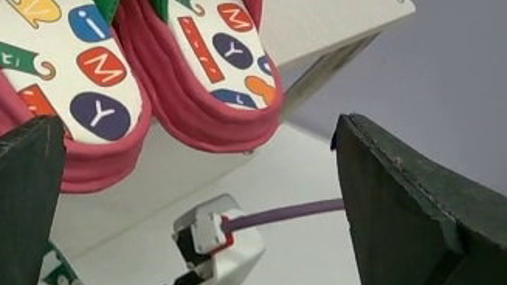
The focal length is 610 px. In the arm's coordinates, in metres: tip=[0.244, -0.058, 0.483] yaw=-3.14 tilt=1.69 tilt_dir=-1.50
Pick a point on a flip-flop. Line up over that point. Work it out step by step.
Flip-flop: pixel (6, 13)
Going straight down, the gripper lands at: (69, 273)
Gap right in the image ≈ -0.049 m
Gap up in the image ≈ 0.107 m
Image right, in the arm's axes = (cos(yaw), sin(yaw)) = (cos(-3.14), sin(-3.14)) = (-1.000, -0.002)
Image up, in the arm's axes = (-sin(yaw), cos(yaw)) = (0.002, -1.000)
Move = gap right * image right + gap up * image up = -0.049 * (-1.000, -0.002) + 0.107 * (0.002, -1.000) = (0.049, -0.107) m
New position = tip + move = (0.244, -0.058) + (0.049, -0.107) = (0.293, -0.165) m
Length of the move = sqrt(0.049^2 + (-0.107)^2) = 0.118 m
Lined up to begin with (within 0.02 m)? 0.118 >= 0.02, so no
